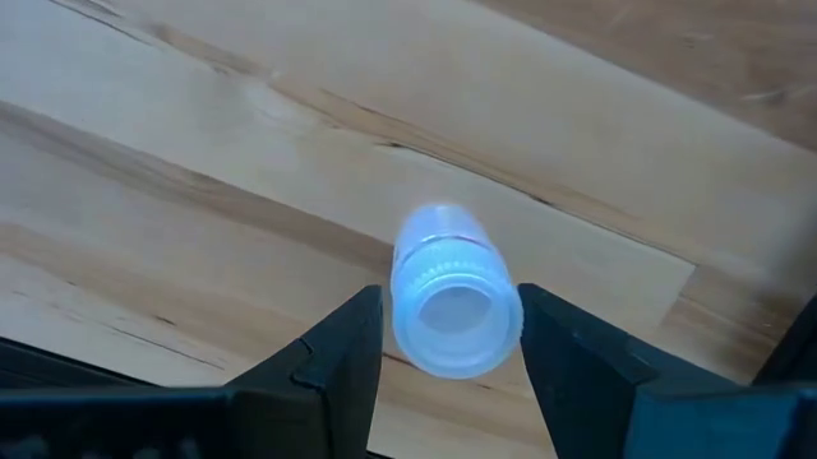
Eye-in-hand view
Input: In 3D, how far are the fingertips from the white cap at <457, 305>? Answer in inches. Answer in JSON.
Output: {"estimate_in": 0.6}
